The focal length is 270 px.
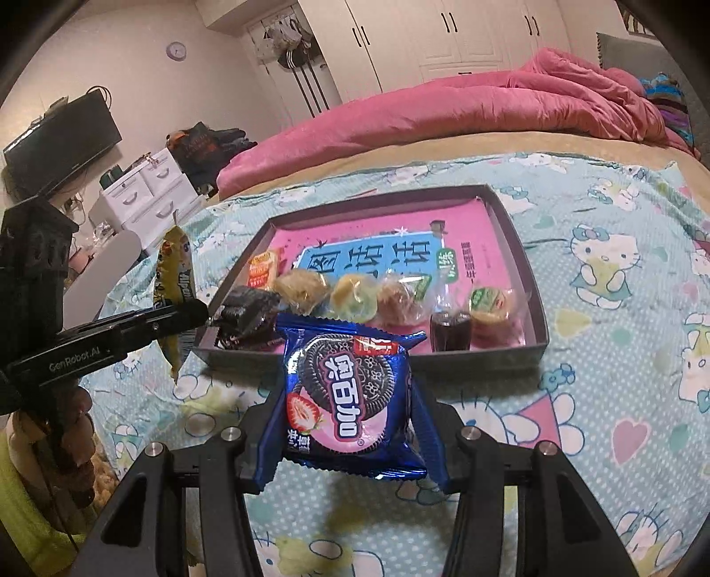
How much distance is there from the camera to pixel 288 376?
0.11m

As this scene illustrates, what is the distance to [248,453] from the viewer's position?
70mm

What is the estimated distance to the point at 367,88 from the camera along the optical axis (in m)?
1.90

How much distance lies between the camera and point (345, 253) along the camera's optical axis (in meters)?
0.30

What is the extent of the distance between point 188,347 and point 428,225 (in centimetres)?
26.9

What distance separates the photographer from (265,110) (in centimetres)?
245.9

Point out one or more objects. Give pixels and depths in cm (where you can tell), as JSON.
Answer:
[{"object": "dark tray", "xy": [530, 284], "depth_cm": 17.1}, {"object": "bedsheet", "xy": [621, 355]}, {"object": "blue cookie pack", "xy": [350, 395], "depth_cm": 10.3}]

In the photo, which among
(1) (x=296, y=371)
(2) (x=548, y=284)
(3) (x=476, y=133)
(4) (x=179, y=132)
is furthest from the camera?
(4) (x=179, y=132)

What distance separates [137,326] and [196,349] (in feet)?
0.37

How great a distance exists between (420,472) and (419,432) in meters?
0.02

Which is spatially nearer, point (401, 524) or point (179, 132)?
point (401, 524)

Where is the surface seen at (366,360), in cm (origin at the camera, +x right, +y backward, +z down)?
(0.6, -11.0, 2.0)

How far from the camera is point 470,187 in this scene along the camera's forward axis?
0.28 m

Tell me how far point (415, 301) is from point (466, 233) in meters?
0.14

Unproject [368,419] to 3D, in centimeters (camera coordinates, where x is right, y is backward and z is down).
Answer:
(0.6, -9.8, 4.2)

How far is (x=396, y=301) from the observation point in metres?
0.19

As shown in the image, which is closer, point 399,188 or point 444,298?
point 444,298

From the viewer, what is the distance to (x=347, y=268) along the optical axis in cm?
28.3
